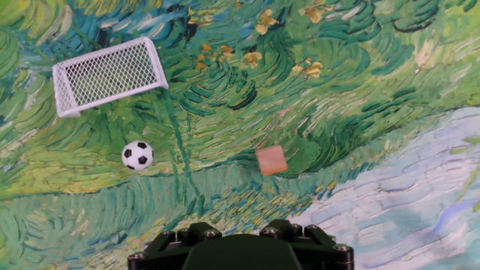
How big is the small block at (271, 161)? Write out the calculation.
True span ≈ 3.1 cm
Opposite edges: (268, 147), (275, 173)
Span in pixels = sqrt((275 - 268)^2 + (173 - 147)^2) = 27 px
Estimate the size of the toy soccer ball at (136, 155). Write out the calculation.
True span ≈ 3.4 cm
Opposite edges: (121, 155), (152, 155)
Span in pixels = 152 - 121 = 31 px
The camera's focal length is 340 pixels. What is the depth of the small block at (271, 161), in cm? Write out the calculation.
Distance from the camera = focal length * true span / span in pixels = 340 * 3.1 / 27 = 39.0 cm
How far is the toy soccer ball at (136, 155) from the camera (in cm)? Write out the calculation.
Distance from the camera = focal length * true span / span in pixels = 340 * 3.4 / 31 = 37.3 cm
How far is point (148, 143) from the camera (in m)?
0.42
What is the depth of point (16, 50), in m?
0.41
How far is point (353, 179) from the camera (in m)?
0.44
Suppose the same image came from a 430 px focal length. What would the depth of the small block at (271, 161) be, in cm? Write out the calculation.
Distance from the camera = focal length * true span / span in pixels = 430 * 3.1 / 27 = 49.4 cm
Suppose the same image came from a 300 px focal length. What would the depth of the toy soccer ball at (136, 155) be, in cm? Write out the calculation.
Distance from the camera = focal length * true span / span in pixels = 300 * 3.4 / 31 = 32.9 cm
